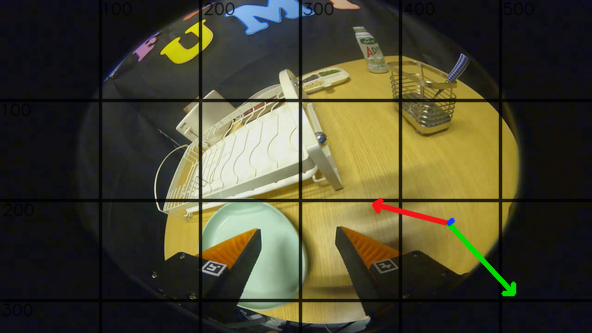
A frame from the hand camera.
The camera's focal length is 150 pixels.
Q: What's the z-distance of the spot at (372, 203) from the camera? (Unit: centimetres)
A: Estimated at 15.4 centimetres.
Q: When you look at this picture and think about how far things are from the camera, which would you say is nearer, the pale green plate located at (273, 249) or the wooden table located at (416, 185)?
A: The wooden table is closest.
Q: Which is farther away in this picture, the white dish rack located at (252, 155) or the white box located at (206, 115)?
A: The white box, I'd say.
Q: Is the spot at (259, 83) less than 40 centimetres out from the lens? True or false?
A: false
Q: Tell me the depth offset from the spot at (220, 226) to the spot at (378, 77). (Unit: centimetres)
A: My estimate is 6.5 centimetres.
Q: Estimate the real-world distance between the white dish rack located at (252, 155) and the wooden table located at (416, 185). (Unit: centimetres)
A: Just about 28.9 centimetres.
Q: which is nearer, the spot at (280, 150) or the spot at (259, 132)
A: The spot at (280, 150) is closer to the camera.
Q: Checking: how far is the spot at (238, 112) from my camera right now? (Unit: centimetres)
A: The camera is 30.5 centimetres from the spot at (238, 112).
